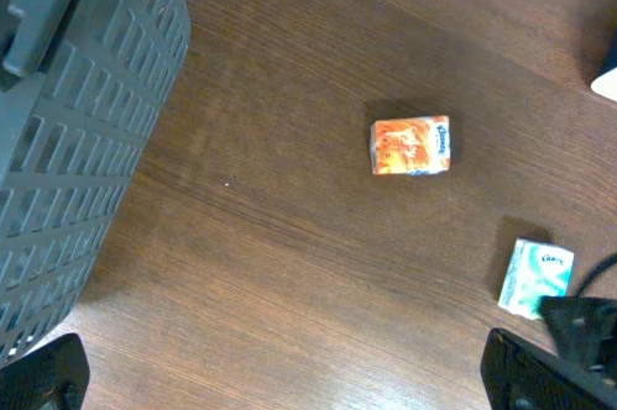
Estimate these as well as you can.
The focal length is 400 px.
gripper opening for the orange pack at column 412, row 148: 8 centimetres
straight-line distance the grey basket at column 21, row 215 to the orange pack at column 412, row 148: 33 centimetres
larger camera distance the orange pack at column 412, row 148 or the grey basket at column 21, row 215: The orange pack
